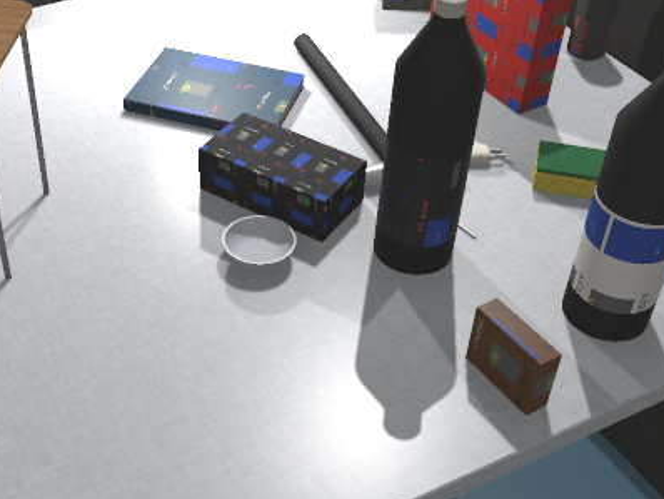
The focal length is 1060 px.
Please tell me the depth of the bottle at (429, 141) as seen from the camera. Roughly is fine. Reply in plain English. Around 1049mm.
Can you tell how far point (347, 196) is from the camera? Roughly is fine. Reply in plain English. The camera is 1207mm from point (347, 196).
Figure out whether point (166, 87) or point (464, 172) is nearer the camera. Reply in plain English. That would be point (464, 172).
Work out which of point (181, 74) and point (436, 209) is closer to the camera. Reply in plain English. Point (436, 209) is closer.
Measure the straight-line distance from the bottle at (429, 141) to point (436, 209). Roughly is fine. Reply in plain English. Straight line: 88mm.
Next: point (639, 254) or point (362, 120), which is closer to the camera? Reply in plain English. I'd say point (639, 254).
